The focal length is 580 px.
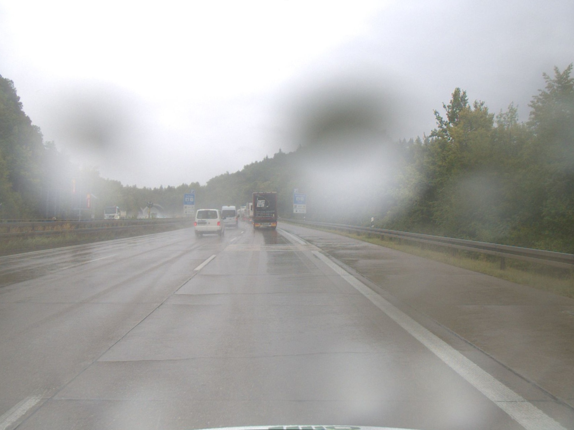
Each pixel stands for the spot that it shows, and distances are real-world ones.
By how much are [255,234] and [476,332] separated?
2164 inches

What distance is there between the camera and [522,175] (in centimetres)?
2556

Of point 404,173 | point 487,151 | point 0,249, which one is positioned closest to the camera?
point 0,249

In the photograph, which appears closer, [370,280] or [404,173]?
[370,280]

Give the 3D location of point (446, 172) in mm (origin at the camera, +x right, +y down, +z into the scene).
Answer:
(9348, -2413, 34094)

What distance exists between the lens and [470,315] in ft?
29.3

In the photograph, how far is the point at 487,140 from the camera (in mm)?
32072

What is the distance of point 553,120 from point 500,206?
5.33 m

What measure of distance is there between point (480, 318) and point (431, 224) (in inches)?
1156

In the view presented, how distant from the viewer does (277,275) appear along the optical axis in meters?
62.2

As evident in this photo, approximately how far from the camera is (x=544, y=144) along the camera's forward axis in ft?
72.4

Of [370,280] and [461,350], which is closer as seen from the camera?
[461,350]

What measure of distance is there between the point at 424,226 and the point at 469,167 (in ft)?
27.2

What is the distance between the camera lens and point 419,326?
26.6 ft

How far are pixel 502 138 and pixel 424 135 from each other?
664 cm

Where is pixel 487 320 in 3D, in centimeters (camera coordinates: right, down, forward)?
(291, 146, 842)

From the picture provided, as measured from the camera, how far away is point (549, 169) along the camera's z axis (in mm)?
21716

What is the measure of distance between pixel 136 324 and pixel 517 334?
5165 millimetres

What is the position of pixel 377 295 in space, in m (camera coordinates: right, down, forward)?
(1.75, 1.49, 11.24)

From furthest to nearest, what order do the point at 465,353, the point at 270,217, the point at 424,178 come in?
the point at 270,217 → the point at 424,178 → the point at 465,353

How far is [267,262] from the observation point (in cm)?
6213

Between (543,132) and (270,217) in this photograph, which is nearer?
(543,132)

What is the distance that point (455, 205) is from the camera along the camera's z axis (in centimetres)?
3172
